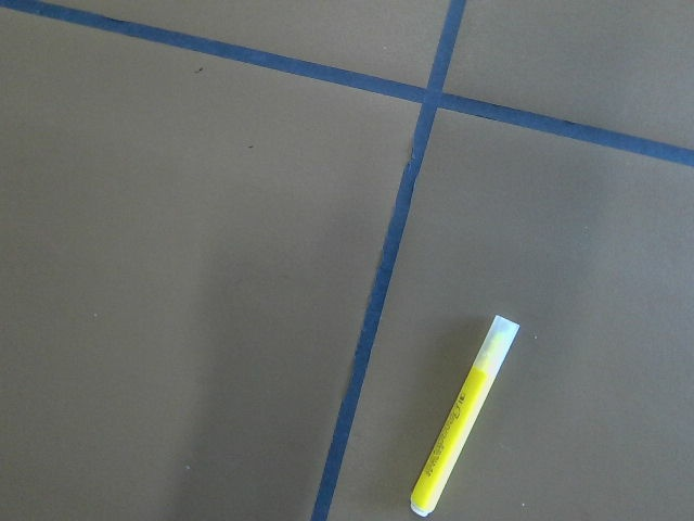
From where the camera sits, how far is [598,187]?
1.047ft

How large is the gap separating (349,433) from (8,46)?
0.363 meters

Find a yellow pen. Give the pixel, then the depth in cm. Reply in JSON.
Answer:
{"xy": [463, 429], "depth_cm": 31.2}

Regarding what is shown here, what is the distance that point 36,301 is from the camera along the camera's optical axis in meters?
0.348

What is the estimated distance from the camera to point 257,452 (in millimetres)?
332

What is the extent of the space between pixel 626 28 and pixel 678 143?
0.081 meters

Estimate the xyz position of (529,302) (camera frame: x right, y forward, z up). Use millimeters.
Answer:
(116, 320, -28)

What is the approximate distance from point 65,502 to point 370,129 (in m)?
0.327

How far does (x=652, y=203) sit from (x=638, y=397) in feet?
0.401

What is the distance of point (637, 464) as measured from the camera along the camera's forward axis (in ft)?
1.022

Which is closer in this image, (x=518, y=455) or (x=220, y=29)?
(x=518, y=455)

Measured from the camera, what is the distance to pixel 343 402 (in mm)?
329

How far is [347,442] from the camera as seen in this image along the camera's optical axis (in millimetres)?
327

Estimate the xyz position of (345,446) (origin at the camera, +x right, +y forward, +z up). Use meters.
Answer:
(-0.002, 0.328, -0.123)

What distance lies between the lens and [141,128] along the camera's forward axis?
34.6cm

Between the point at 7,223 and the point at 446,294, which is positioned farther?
the point at 7,223

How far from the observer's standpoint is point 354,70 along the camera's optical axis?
33.5 centimetres
